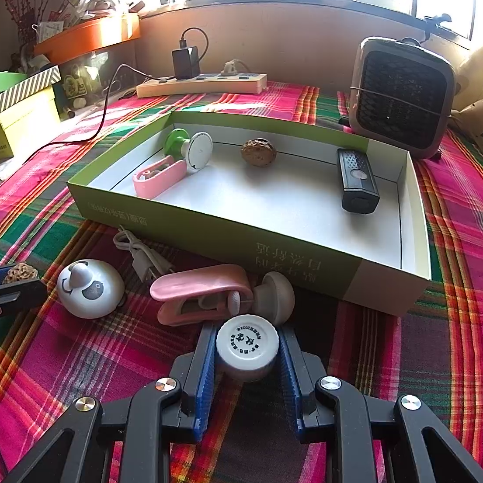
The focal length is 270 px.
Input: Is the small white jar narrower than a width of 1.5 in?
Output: yep
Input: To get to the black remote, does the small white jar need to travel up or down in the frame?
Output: up
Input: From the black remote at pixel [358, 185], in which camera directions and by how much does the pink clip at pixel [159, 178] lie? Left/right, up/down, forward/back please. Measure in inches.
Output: left 5.7 in / up 0.5 in / forward 0.9 in
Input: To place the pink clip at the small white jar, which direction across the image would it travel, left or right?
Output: right
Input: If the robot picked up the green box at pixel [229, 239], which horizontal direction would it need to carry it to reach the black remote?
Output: right
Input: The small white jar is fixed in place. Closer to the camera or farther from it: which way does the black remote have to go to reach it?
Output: closer
